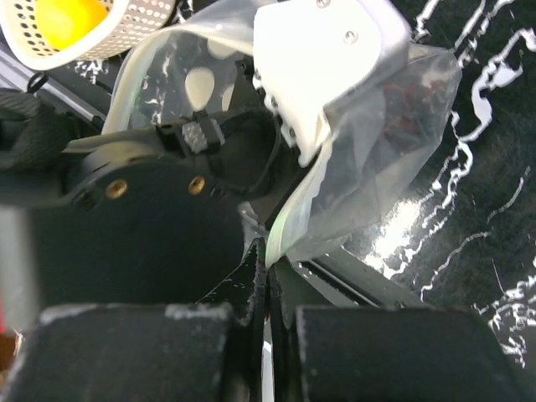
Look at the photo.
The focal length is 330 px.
Tell me if the yellow fruit is further right than the fingers. Yes or no? -> no
depth from camera for the yellow fruit -> 0.369 metres
